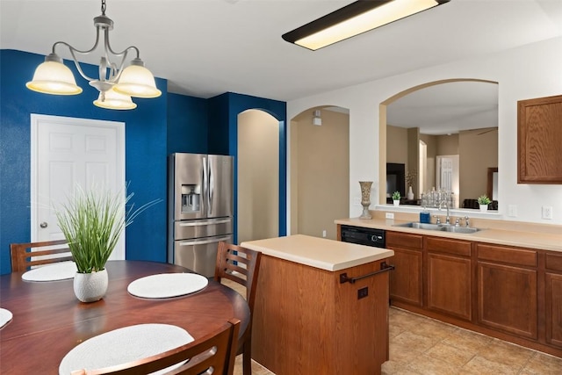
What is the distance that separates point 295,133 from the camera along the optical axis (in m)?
5.47

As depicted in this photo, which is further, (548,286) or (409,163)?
(409,163)

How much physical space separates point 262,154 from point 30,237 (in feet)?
10.8

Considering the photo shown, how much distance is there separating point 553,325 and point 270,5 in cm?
307

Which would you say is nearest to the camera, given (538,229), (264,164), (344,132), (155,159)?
(538,229)

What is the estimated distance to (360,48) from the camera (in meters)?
3.17

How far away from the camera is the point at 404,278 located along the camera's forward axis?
336cm

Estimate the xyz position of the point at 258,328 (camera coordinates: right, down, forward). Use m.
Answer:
(-0.15, 0.96, 2.31)

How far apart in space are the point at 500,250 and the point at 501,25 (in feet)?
5.84

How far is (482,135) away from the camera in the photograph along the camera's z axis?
8.40 metres

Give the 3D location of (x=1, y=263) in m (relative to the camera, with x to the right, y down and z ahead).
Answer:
(-2.64, 0.71, 3.21)

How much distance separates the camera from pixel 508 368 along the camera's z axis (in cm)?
237

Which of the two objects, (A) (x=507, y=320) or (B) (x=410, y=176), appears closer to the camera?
(A) (x=507, y=320)

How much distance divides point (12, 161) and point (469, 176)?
9.03 meters

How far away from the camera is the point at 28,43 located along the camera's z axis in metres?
3.06

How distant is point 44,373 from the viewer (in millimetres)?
982

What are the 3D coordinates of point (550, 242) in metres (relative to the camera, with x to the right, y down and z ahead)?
(2.01, 0.41, 2.55)

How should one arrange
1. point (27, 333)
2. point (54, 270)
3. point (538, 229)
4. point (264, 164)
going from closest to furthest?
point (27, 333), point (54, 270), point (538, 229), point (264, 164)

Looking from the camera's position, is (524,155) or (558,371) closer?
(558,371)

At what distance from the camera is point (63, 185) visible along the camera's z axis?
3531mm

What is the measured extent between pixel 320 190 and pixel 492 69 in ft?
11.8

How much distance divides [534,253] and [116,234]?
2.87m

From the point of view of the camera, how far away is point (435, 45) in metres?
3.09
